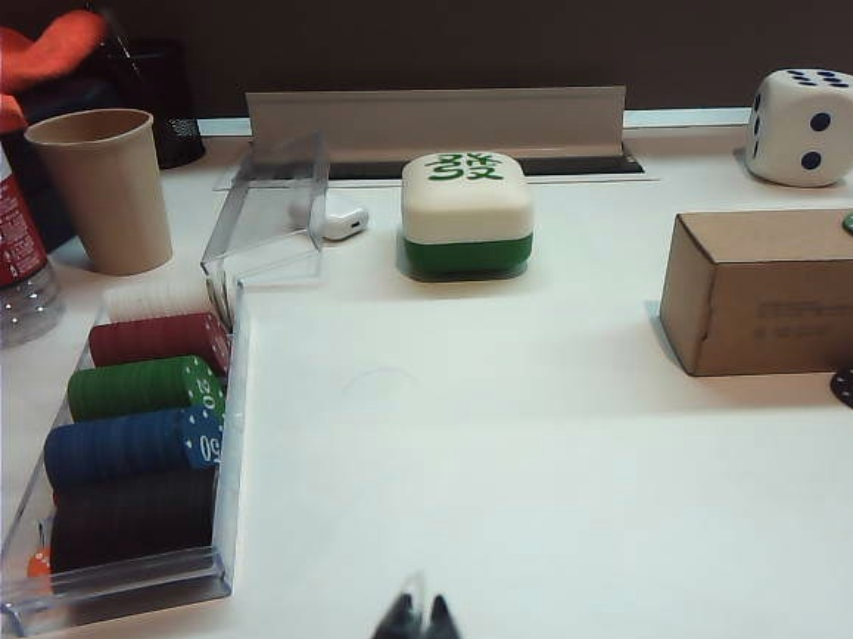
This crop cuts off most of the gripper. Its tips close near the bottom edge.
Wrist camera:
To be level with the paper cup at column 99, row 158, the gripper must still advance 345 mm.
To center on the box at column 771, row 290, the arm must translate right.
For the fingertips to be even with the box at column 771, row 290, the arm must advance 241 mm.
